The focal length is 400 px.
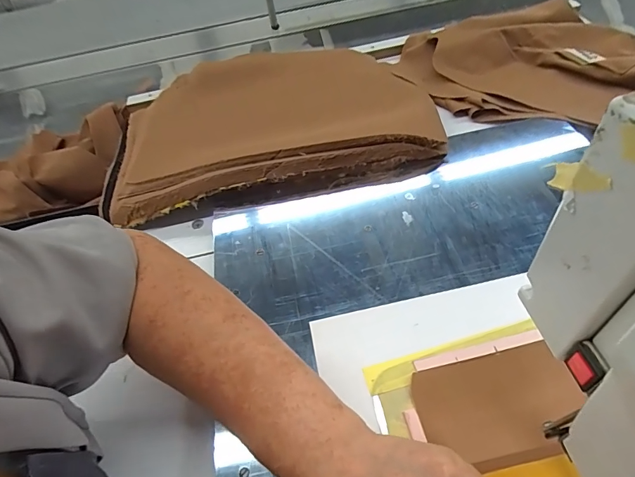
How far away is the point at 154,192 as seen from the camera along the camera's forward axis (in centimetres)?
48.1

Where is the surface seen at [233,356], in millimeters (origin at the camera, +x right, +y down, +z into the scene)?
(-57, 81, 271)

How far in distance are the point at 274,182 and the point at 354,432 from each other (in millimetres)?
302

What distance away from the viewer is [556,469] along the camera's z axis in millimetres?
269

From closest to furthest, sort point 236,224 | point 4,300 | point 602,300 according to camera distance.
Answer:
1. point 602,300
2. point 4,300
3. point 236,224

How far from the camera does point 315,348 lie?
1.156 ft

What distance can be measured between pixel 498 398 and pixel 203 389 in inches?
8.72

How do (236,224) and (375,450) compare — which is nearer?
(375,450)

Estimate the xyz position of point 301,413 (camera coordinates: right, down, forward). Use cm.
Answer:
(-1.0, 11.2, 25.6)

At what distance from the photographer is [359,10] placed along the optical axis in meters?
0.907

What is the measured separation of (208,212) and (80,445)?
0.292 m

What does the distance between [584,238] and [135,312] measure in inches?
10.76

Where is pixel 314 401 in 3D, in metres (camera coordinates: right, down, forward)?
(-0.002, 0.107, 0.262)

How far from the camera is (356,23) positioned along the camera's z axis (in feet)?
2.848

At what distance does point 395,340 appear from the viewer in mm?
348

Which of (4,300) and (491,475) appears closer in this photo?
(4,300)

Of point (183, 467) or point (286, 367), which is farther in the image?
point (183, 467)

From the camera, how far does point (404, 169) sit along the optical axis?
48.4 centimetres

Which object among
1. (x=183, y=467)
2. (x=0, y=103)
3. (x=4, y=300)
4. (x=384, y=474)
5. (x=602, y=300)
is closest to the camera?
(x=602, y=300)

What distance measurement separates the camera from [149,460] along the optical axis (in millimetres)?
320

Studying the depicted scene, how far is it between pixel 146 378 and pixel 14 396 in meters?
0.172

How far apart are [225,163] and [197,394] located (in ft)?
0.921

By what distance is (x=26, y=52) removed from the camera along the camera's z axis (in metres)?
1.112
